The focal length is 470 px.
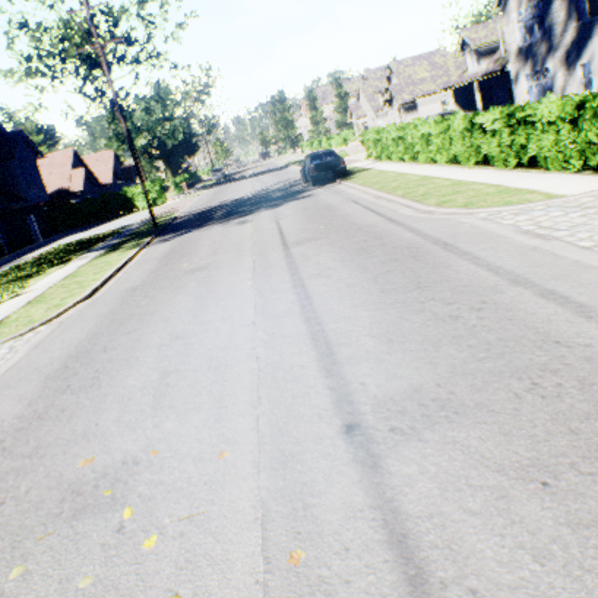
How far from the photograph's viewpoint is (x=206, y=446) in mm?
4493

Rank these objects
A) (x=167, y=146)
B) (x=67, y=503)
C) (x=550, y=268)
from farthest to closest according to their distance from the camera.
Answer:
(x=167, y=146) > (x=550, y=268) > (x=67, y=503)

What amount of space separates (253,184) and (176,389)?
31.8 meters

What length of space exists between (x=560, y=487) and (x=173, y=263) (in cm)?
1165

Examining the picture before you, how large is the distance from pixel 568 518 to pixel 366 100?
6442cm

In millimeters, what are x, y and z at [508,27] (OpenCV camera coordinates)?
(12818, -16829, 27948)

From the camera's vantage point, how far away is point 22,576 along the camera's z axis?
11.5 feet

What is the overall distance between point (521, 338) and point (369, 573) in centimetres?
298

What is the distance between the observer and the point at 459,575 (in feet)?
9.28

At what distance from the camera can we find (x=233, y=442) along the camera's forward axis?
447 cm

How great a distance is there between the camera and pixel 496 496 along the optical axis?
3260 mm

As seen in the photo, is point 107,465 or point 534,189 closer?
point 107,465

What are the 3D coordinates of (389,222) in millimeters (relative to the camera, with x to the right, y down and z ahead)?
(2181, -1920, 11470)

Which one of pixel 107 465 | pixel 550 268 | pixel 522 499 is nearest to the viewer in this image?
pixel 522 499

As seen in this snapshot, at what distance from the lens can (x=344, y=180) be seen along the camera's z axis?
2177 centimetres

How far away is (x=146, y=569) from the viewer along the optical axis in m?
3.33

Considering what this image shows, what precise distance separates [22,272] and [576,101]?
67.8ft

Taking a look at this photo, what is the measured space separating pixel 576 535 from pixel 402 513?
0.95 m

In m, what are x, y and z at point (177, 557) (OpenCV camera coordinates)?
(-0.84, 1.73, 3.36)

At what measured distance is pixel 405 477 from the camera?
11.8 feet

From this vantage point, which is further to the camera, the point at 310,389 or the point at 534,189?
the point at 534,189

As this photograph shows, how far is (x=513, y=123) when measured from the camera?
529 inches

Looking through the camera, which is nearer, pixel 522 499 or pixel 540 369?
pixel 522 499
